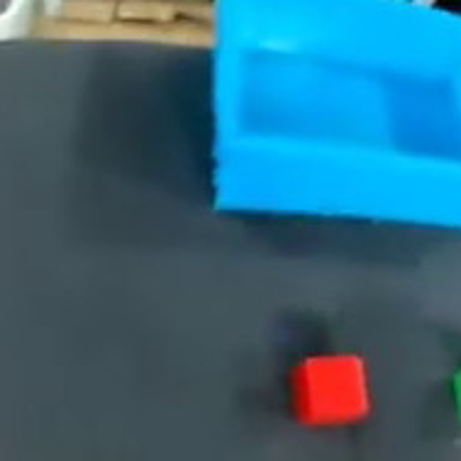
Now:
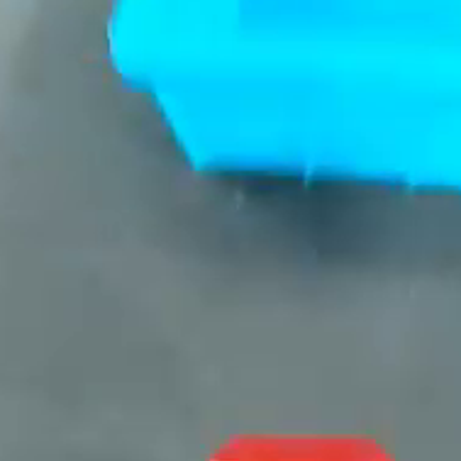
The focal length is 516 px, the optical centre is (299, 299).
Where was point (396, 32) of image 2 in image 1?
[306, 138]
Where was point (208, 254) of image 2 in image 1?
[227, 254]
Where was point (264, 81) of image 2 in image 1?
[282, 157]
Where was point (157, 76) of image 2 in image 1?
[239, 151]
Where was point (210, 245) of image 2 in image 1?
[227, 249]
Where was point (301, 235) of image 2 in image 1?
[274, 243]
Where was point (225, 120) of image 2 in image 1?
[246, 179]
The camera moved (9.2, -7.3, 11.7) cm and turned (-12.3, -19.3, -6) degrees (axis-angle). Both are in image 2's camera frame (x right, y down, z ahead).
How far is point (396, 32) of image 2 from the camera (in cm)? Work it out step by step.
Same point in image 1: (306, 138)
Lens distortion: too large to triangulate
Depth by eye ≈ 17.3 cm
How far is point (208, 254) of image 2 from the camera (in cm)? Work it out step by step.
Same point in image 1: (227, 254)
Lens distortion: small
With the camera's turn undone = (227, 254) rotated by (12.3, 19.3, 6) degrees = (415, 138)
Parallax in x = 415 − 208 = 207 px
Pixels from centre = 415 − 299 = 116 px
Depth = (focal length × move right − pixels from centre × move ahead) ÷ parallax = (516 × 9.2 − 116 × 11.7) ÷ 207 = (4747.2 − 1357.2) ÷ 207 = 3390 ÷ 207 = 16.4 cm
